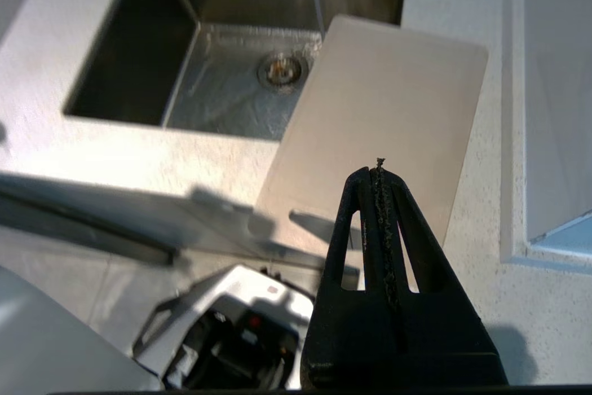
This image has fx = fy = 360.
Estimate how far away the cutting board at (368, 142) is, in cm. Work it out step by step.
Real size ≈ 25.9 cm
Edge pixels: (289, 124), (461, 165)
Apparent size = √((461 − 289)² + (165 − 124)²) = 177 px
Distance from the camera = focal length × real size / apparent size = 360 × 25.9 / 177 = 52.7 cm
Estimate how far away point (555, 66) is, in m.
0.40
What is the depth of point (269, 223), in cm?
50.3
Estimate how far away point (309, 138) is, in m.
0.54
